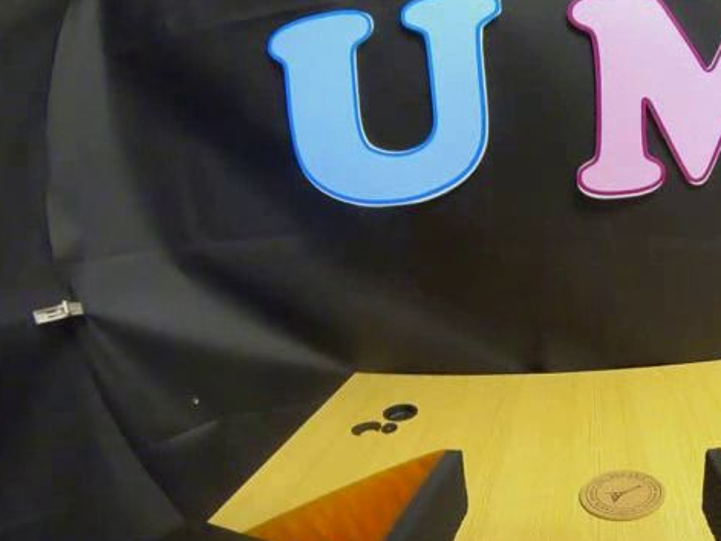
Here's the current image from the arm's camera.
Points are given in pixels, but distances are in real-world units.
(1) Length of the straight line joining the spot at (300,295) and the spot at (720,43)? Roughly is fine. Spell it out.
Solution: seventy-five centimetres
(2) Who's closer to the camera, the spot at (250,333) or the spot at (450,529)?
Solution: the spot at (450,529)
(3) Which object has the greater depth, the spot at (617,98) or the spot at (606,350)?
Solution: the spot at (606,350)
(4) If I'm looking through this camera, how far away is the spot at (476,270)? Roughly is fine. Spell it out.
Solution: sixty-nine centimetres
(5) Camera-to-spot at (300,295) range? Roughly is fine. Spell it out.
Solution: seventy-nine centimetres
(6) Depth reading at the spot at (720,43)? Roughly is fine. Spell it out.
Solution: forty-four centimetres
